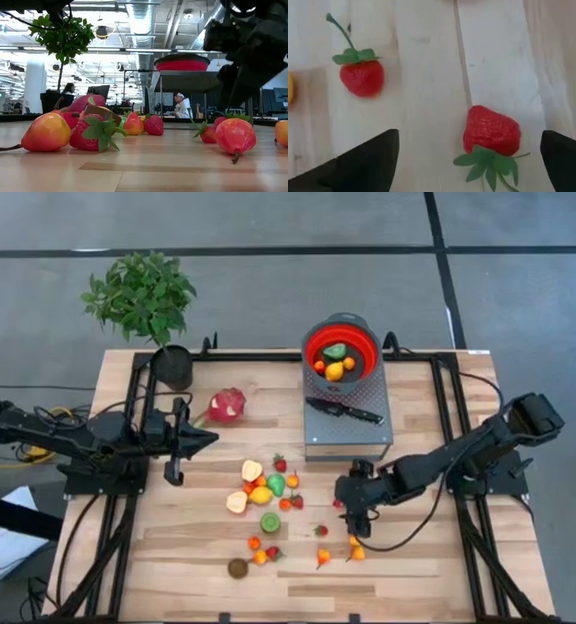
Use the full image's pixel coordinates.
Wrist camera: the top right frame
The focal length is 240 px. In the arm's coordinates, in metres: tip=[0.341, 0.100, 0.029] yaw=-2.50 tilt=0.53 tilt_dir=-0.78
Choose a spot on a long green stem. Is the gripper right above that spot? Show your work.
Long green stem: at (341, 29)
Where the gripper would land: (471, 138)
Offset right in the image ≈ -0.089 m
Offset up in the image ≈ 0.074 m
Image right, in the arm's axes = (cos(yaw), sin(yaw)) = (cos(-2.50), sin(-2.50)) = (-0.801, -0.598)
Image up, in the arm's axes = (-sin(yaw), cos(yaw)) = (0.598, -0.801)
Move = offset right · image right + offset up · image up = -0.089 · (-0.801, -0.598) + 0.074 · (0.598, -0.801) = (0.116, -0.006) m
New position = tip + move = (0.341, 0.100) + (0.116, -0.006) = (0.457, 0.094) m
Distance to move = √(0.116² + (-0.006)²) = 0.116 m
Lined up (within 0.02 m)? 0.116 ≥ 0.02, so no
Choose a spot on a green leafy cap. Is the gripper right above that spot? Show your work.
Green leafy cap: at (483, 158)
Where the gripper would land: (471, 138)
Offset right in the image ≈ 0.007 m
Offset up in the image ≈ -0.012 m
Image right, in the arm's axes = (cos(yaw), sin(yaw)) = (cos(-2.50), sin(-2.50)) = (-0.801, -0.598)
Image up, in the arm's axes = (-sin(yaw), cos(yaw)) = (0.598, -0.801)
Move = offset right · image right + offset up · image up = 0.007 · (-0.801, -0.598) + (-0.012) · (0.598, -0.801) = (-0.013, 0.005) m
New position = tip + move = (0.341, 0.100) + (-0.013, 0.005) = (0.328, 0.105) m
Distance to move = √((-0.013)² + 0.005²) = 0.014 m
Lined up (within 0.02 m)? 0.014 < 0.02, so yes
